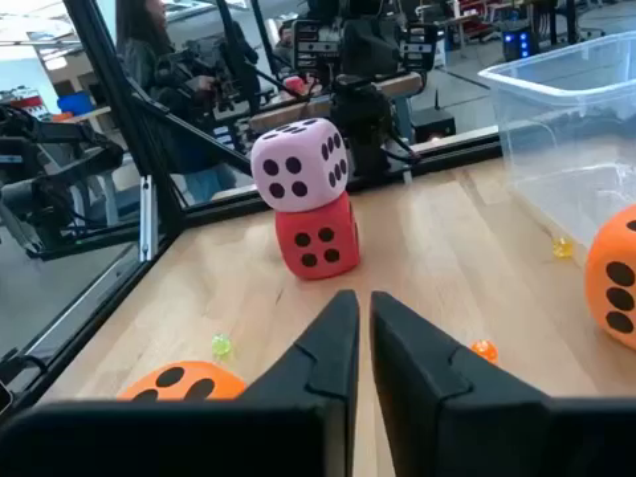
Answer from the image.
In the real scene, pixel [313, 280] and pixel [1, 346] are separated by two thousand seven hundred sixty-five millimetres, point to point.
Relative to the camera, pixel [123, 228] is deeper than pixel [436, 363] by seven hundred forty-six millimetres.
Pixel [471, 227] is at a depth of four hundred eighty-eight millimetres.
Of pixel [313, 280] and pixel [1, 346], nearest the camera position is pixel [313, 280].
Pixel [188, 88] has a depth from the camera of one thousand nine hundred eighty-four millimetres.
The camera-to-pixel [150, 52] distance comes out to one thousand nine hundred nineteen millimetres.
